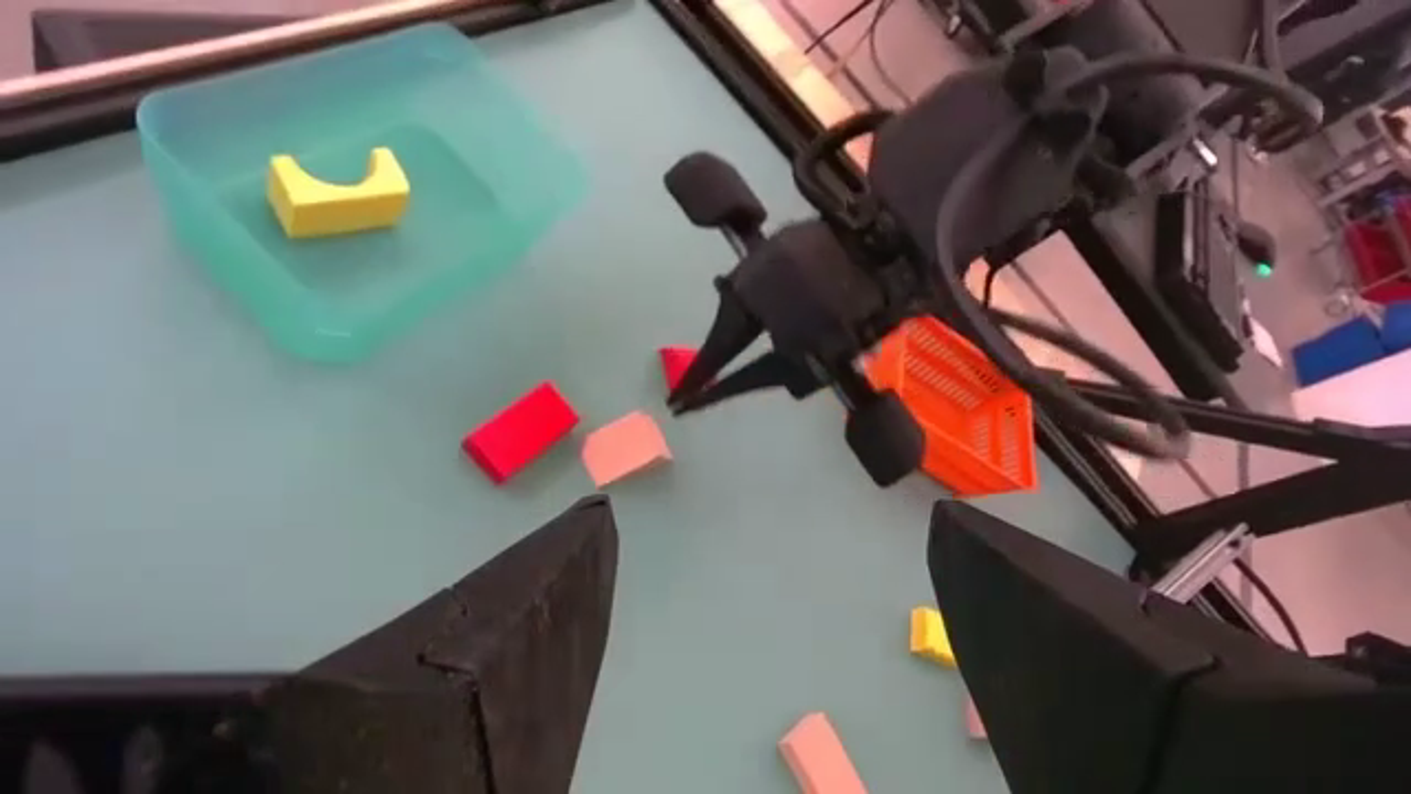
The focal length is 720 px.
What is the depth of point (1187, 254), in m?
0.929
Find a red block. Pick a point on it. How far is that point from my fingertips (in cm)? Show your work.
Where the fingertips would meet: pixel (778, 528), depth: about 11.0 cm
Red block: pixel (525, 428), depth: about 39.0 cm
Ahead = object depth - fingertip depth = 39.0 - 11.0 = 28.0 cm
Right of the fingertips: about -11.2 cm
Down from the fingertips: about -0.5 cm
Straight-line distance = sqrt(ahead^2 + right^2 + down^2) = sqrt(28.0^2 + (-11.2)^2 + (-0.5)^2) = 30.2 cm
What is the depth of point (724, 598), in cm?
42.8
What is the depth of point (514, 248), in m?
0.437
